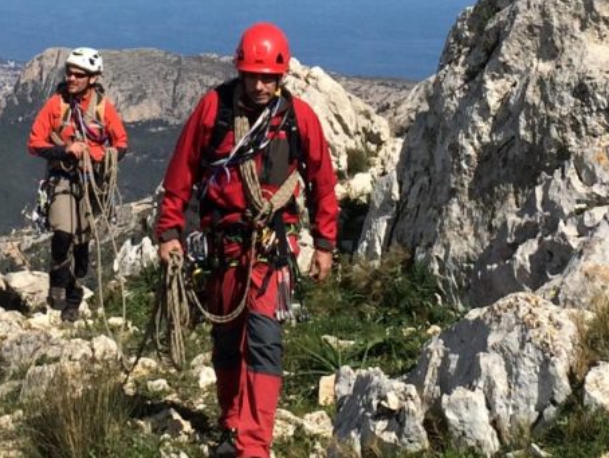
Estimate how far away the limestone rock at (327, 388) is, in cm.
773.4
